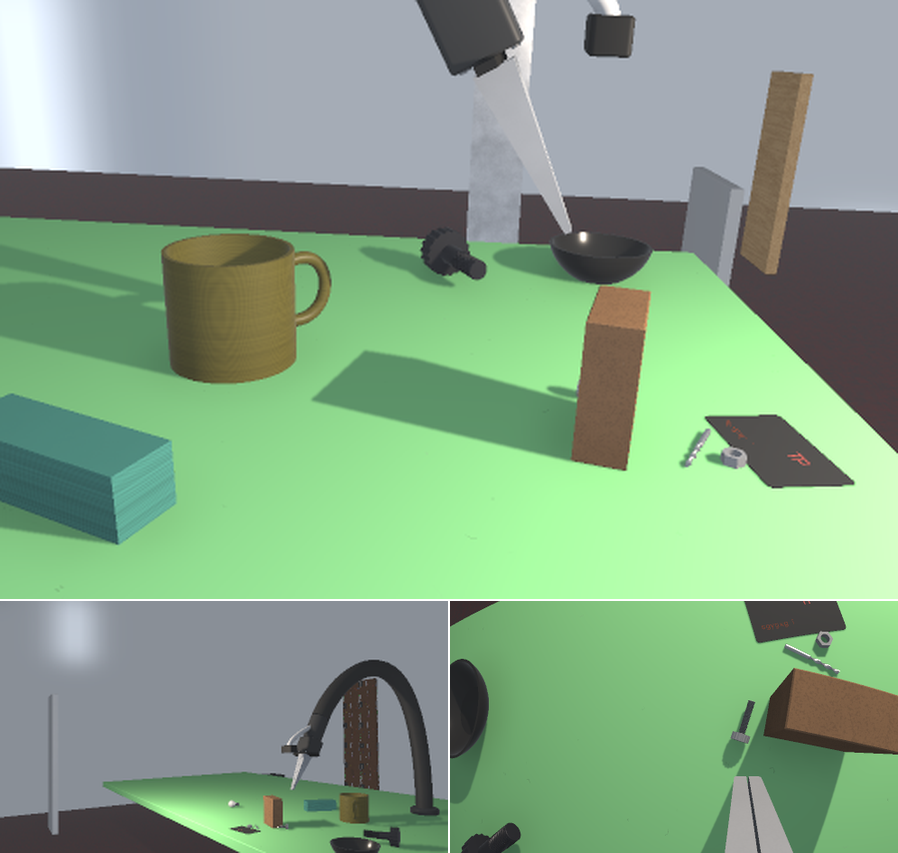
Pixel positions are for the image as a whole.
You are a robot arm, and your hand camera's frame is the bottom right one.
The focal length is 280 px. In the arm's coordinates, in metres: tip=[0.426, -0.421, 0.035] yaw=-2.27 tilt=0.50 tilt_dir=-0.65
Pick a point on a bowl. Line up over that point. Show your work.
Bowl: at (459, 708)
Spot straight below the gripper: (738, 762)
Offset right in the picture ~ -0.326 m
Offset up in the picture ~ 0.054 m
Picture right, in the arm's axes = (cos(yaw), sin(yaw)) = (cos(-2.27), sin(-2.27)) = (-0.644, -0.765)
Picture up, in the arm's axes = (-sin(yaw), cos(yaw)) = (0.765, -0.644)
Move = offset right * picture right + offset up * picture up = -0.326 * (-0.644, -0.765) + 0.054 * (0.765, -0.644) = (0.251, 0.215) m
Target = tip + move = (0.426, -0.421) + (0.251, 0.215) = (0.677, -0.206) m
Distance to move = sqrt(0.251**2 + 0.215**2) = 0.330 m
Lined up before moving (within 0.02 m)? 0.330 >= 0.02, so no
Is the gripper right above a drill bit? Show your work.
Drill bit: at (810, 657)
Spot straight below the gripper: (738, 762)
Offset right in the picture ~ 0.061 m
Offset up in the picture ~ 0.088 m
Picture right, in the arm's axes = (cos(yaw), sin(yaw)) = (cos(-2.27), sin(-2.27)) = (-0.644, -0.765)
Picture up, in the arm's axes = (-sin(yaw), cos(yaw)) = (0.765, -0.644)
Move = offset right * picture right + offset up * picture up = 0.061 * (-0.644, -0.765) + 0.088 * (0.765, -0.644) = (0.028, -0.103) m
Target = tip + move = (0.426, -0.421) + (0.028, -0.103) = (0.454, -0.524) m
Distance to move = sqrt(0.028**2 + (-0.103)**2) = 0.107 m
Lined up (within 0.02 m)? 0.107 >= 0.02, so no
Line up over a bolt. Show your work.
Bolt: at (743, 725)
Spot straight below the gripper: (738, 762)
Offset right in the picture ~ 0.005 m
Offset up in the picture ~ 0.030 m
Picture right, in the arm's axes = (cos(yaw), sin(yaw)) = (cos(-2.27), sin(-2.27)) = (-0.644, -0.765)
Picture up, in the arm's axes = (-sin(yaw), cos(yaw)) = (0.765, -0.644)
Move = offset right * picture right + offset up * picture up = 0.005 * (-0.644, -0.765) + 0.030 * (0.765, -0.644) = (0.020, -0.023) m
Target = tip + move = (0.426, -0.421) + (0.020, -0.023) = (0.446, -0.444) m
Distance to move = sqrt(0.020**2 + (-0.023)**2) = 0.030 m
Lined up before moving (within 0.02 m)? 0.030 >= 0.02, so no
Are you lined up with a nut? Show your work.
Nut: at (827, 637)
Spot straight below the gripper: (738, 762)
Offset right in the picture ~ 0.078 m
Offset up in the picture ~ 0.109 m
Picture right, in the arm's axes = (cos(yaw), sin(yaw)) = (cos(-2.27), sin(-2.27)) = (-0.644, -0.765)
Picture up, in the arm's axes = (-sin(yaw), cos(yaw)) = (0.765, -0.644)
Move = offset right * picture right + offset up * picture up = 0.078 * (-0.644, -0.765) + 0.109 * (0.765, -0.644) = (0.033, -0.130) m
Target = tip + move = (0.426, -0.421) + (0.033, -0.130) = (0.459, -0.551) m
Distance to move = sqrt(0.033**2 + (-0.130)**2) = 0.134 m
Lined up (within 0.02 m)? 0.134 >= 0.02, so no
